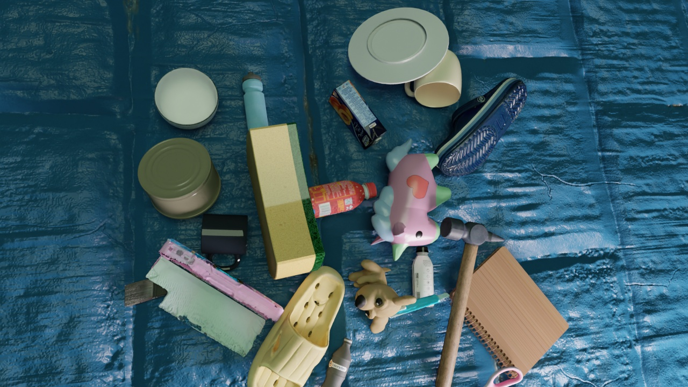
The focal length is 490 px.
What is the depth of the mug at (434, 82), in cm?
103.3
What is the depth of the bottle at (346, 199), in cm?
94.9
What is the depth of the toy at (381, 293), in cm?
91.3
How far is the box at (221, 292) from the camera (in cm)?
84.0
